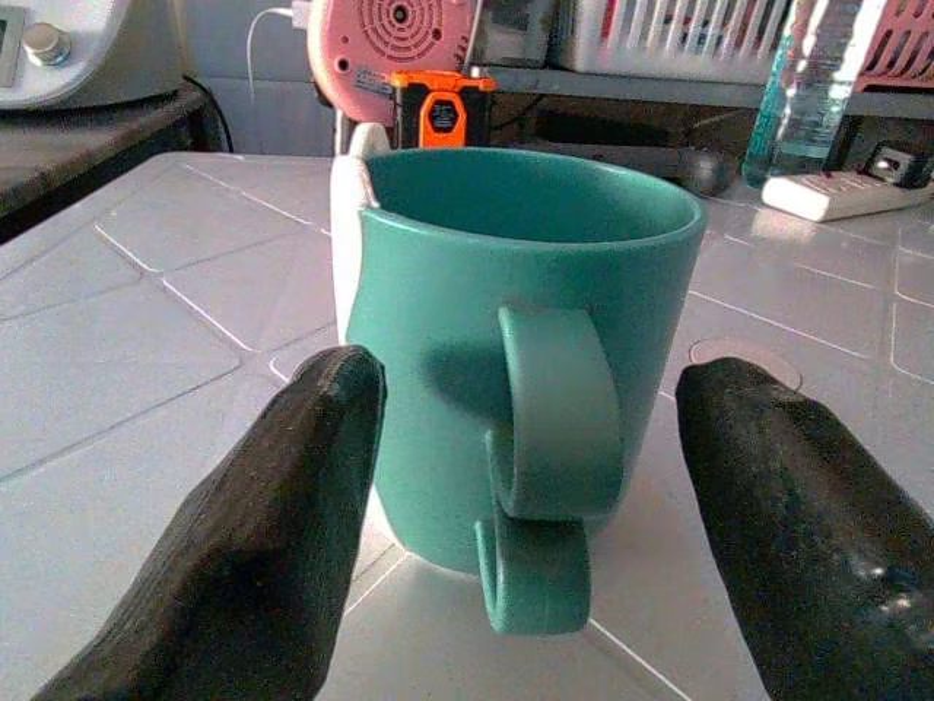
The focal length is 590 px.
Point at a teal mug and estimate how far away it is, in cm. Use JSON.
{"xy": [511, 281], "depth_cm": 10.2}
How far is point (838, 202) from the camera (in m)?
0.45
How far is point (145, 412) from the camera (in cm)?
19.8
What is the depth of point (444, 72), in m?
0.46
